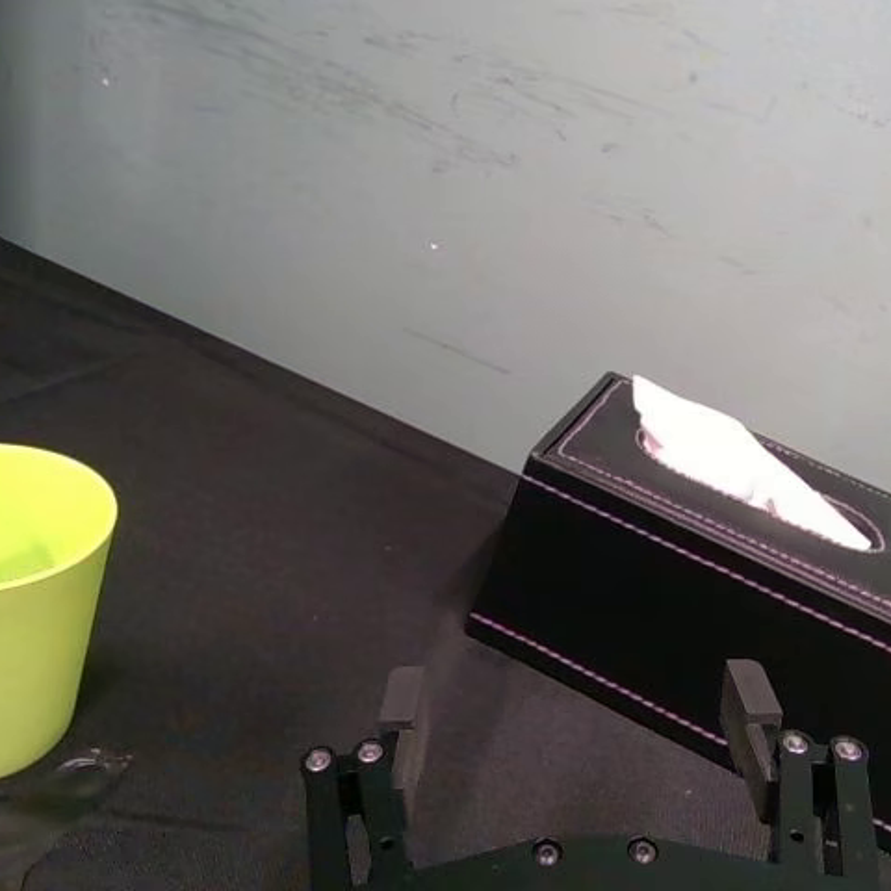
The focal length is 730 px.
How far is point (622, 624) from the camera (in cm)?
29.2
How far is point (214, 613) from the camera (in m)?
0.287
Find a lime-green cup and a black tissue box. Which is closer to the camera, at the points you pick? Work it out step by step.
Lime-green cup: at (4, 606), depth ≈ 17.1 cm
Black tissue box: at (761, 593), depth ≈ 26.5 cm
Comparison: 17.1 < 26.5
Closer to the camera: lime-green cup
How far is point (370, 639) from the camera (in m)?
0.301
